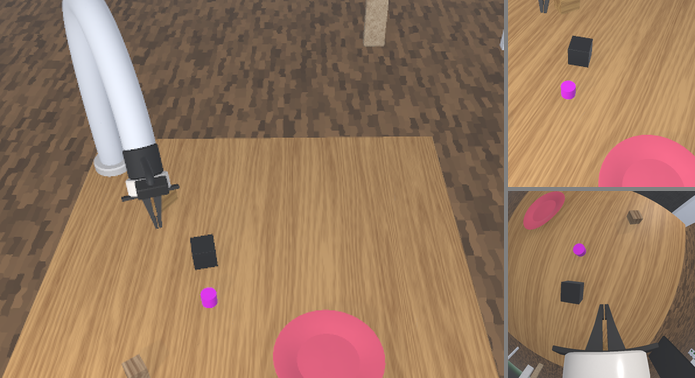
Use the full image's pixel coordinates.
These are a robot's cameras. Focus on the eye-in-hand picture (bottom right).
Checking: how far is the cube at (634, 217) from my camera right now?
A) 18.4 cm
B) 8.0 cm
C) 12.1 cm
A) 18.4 cm

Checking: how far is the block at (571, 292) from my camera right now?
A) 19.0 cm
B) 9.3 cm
A) 19.0 cm

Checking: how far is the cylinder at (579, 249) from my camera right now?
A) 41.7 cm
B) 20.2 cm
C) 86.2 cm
B) 20.2 cm

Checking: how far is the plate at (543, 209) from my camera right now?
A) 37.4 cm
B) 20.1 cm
B) 20.1 cm

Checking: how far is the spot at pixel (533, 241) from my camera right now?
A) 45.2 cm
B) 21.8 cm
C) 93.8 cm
B) 21.8 cm

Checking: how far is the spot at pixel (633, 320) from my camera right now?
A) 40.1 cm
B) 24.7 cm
B) 24.7 cm

